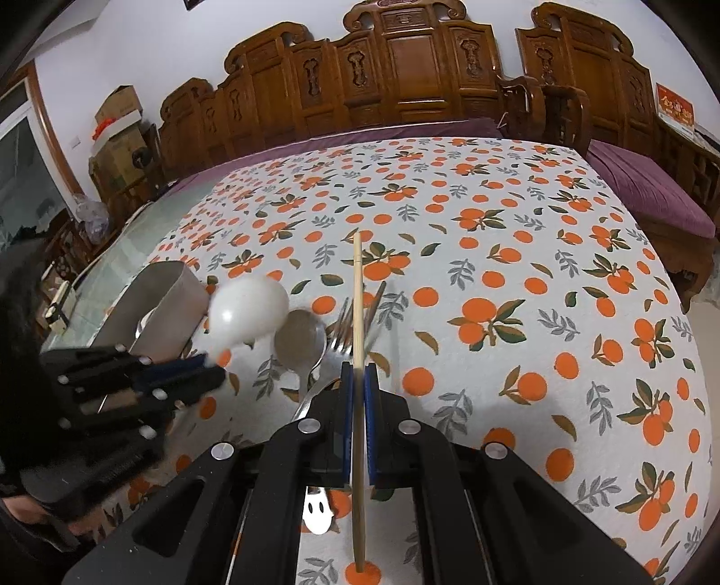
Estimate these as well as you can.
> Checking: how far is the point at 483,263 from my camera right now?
9.1 inches
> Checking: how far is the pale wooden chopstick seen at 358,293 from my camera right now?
6.1 inches
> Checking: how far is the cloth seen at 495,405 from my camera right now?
6.0 inches
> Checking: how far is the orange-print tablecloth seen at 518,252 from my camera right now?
9.0 inches
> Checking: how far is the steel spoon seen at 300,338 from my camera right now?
8.8 inches
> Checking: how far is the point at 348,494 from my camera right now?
5.4 inches
